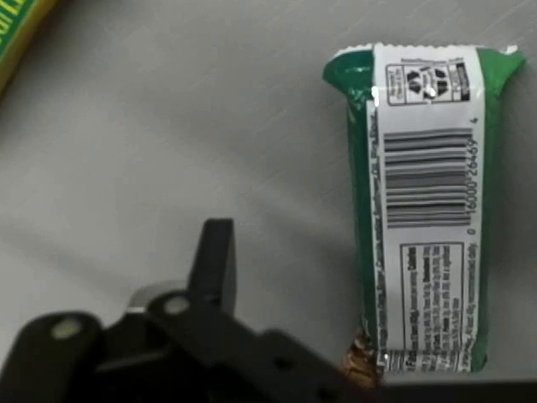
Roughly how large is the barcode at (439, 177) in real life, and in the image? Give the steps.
Actual size: about 2.7 cm
Edge pixels: (384, 179), (477, 177)
Apparent size = sqrt((477 - 384)^2 + (179 - 177)^2) = 93 px
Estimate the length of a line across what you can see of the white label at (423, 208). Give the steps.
Actual size: about 3.2 cm
Edge pixels: (372, 208), (480, 208)
Apparent size = 480 - 372 = 108 px
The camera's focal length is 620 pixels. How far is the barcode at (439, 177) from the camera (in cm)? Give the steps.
Distance from the camera = focal length * actual size / apparent size = 620 * 2.7 / 93 = 18.0 cm
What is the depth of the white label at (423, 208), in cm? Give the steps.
Distance from the camera = focal length * actual size / apparent size = 620 * 3.2 / 108 = 18.4 cm
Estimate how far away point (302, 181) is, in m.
0.214
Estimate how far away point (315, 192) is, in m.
0.215
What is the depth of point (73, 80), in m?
0.206
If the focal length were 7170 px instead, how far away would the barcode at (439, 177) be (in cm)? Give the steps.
Distance from the camera = focal length * actual size / apparent size = 7170 * 2.7 / 93 = 208.2 cm
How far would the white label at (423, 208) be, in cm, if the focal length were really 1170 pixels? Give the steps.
Distance from the camera = focal length * actual size / apparent size = 1170 * 3.2 / 108 = 34.7 cm
